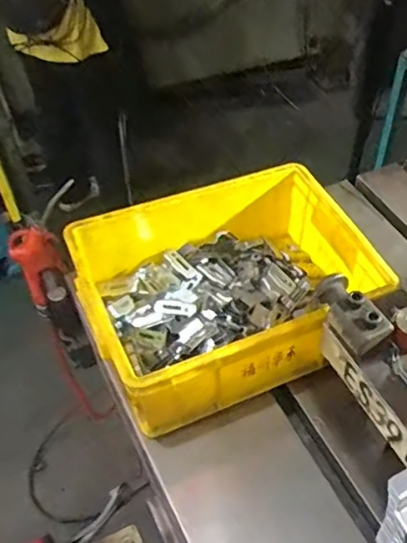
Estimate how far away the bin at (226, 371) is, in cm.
70.9
